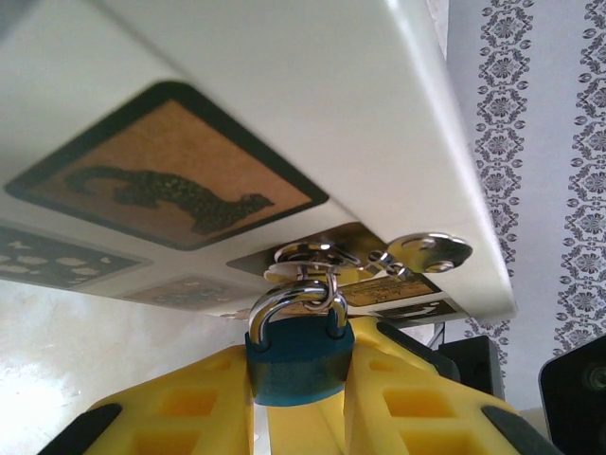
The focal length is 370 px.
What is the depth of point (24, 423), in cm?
13.1
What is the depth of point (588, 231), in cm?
54.3
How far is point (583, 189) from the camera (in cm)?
54.0
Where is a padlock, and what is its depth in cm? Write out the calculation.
Position in the image: (299, 355)
Edges: (246, 348), (353, 337)
Size in the image = √((353 - 246)² + (348 - 337)²) = 108 px
Real size ≈ 2.4 cm
Distance = focal length · real size / size in the image = 370 · 2.4 / 108 = 8.2 cm
